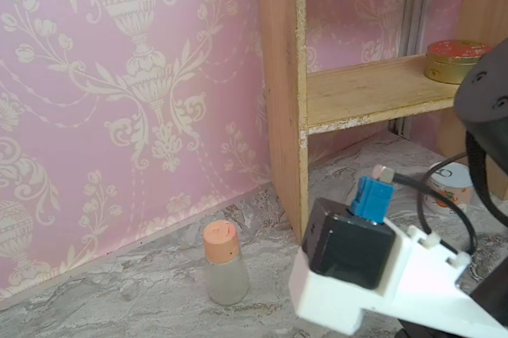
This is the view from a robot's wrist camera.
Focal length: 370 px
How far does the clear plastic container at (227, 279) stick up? ~11.5 cm.
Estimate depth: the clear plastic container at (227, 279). ~53.4 cm.
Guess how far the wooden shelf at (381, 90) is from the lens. ~59.7 cm.
